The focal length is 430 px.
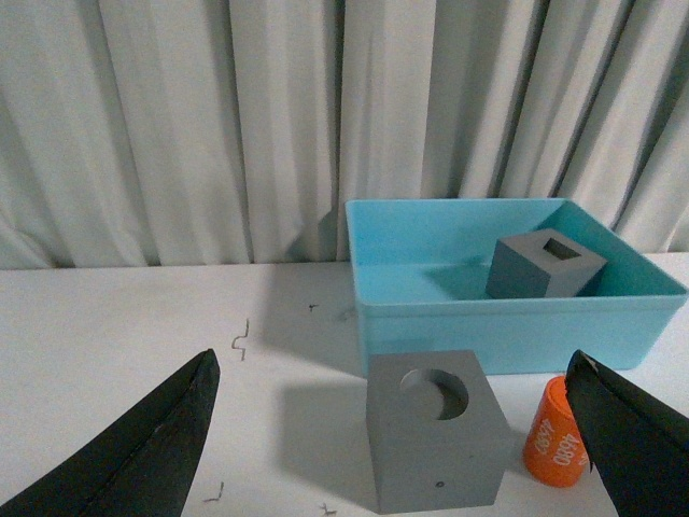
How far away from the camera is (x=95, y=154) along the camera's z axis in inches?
20.49

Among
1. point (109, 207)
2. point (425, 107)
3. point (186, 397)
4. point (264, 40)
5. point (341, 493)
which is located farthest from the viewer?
point (109, 207)

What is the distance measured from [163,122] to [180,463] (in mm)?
503

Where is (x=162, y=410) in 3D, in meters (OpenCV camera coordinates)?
(-0.033, 0.026, 0.077)

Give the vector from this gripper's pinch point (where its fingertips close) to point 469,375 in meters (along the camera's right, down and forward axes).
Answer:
(0.088, 0.064, 0.230)

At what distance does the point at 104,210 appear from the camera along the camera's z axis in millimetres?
558

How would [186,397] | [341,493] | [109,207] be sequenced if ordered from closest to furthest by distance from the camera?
[186,397] → [341,493] → [109,207]

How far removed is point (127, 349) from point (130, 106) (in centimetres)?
27.7

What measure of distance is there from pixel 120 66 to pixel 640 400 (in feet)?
1.794

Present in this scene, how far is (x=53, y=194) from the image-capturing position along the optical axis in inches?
21.30

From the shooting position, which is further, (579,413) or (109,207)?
(109,207)

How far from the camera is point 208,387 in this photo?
0.310ft

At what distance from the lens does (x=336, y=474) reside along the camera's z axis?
0.348 metres

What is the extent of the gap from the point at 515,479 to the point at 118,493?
357mm

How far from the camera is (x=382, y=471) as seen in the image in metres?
0.293

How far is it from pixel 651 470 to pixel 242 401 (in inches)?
15.05

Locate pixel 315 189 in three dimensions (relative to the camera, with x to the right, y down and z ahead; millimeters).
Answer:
(-37, -100, 568)

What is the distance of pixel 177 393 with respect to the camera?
0.082 meters

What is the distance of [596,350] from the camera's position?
43.2 cm

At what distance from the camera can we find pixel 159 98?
19.21 inches

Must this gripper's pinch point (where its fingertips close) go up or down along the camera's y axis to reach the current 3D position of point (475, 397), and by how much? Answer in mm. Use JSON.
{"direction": "down", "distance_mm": 75}

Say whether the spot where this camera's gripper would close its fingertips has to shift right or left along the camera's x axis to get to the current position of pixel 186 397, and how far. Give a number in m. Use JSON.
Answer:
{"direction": "left", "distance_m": 0.039}

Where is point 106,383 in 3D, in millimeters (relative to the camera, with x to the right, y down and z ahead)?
(-241, 121, 432)

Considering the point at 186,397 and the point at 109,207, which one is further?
the point at 109,207

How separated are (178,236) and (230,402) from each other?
0.281 m

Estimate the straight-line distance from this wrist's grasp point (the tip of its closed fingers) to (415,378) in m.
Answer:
0.251

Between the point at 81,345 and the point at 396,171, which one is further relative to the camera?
the point at 396,171
